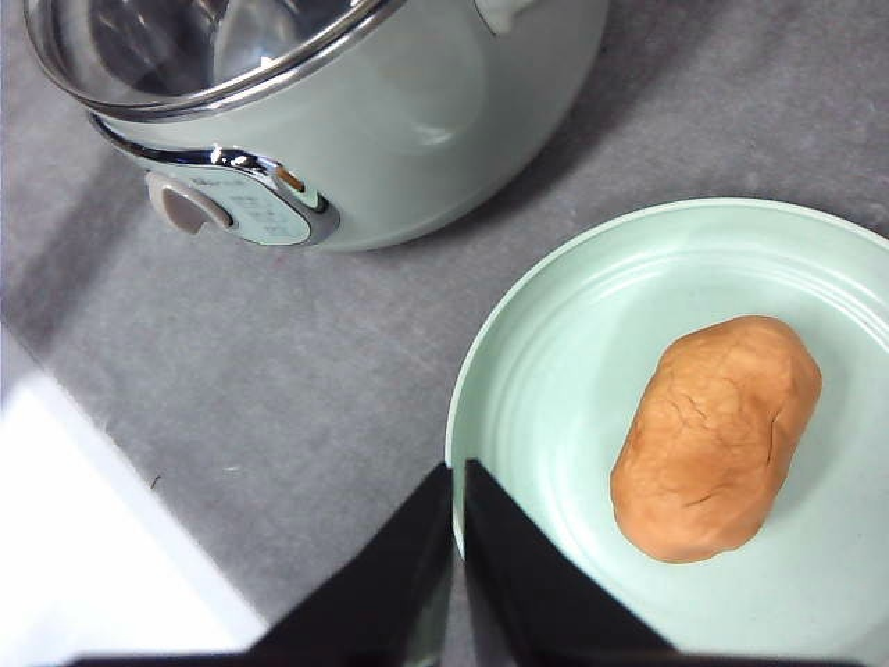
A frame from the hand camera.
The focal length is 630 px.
(1) If columns are counted from the image's left edge, is the potato near (716, 438)'s column number minus the steamer near (403, 125)'s negative or positive?
Solution: Positive.
(2) Sweeping your eyes across this photo in one direction, from which side, right or left, should you start so that the potato near (716, 438) is seen before the steamer near (403, 125)?
Solution: Right.
(3) Using the usual image convention with the origin at the top-left corner, which has a smaller row index: the steamer near (403, 125) or the potato near (716, 438)?
Solution: The steamer.
